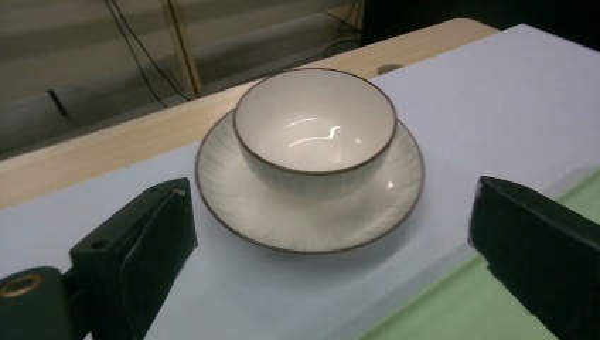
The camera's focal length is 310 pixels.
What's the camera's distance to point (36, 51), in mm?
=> ~999 mm.
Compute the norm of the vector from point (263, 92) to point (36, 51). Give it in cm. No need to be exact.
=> ~117 cm.
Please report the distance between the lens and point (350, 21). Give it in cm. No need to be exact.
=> ~176 cm.
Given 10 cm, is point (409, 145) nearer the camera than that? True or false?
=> False.
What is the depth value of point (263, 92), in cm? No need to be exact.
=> ~24 cm.
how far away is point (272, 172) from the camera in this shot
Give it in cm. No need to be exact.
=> ~19 cm.
